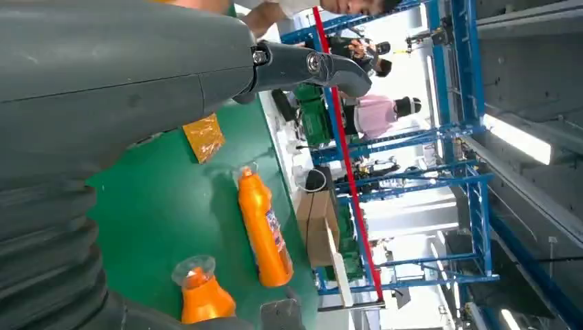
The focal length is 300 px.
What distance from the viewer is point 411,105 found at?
239.3cm

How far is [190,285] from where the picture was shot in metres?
0.394
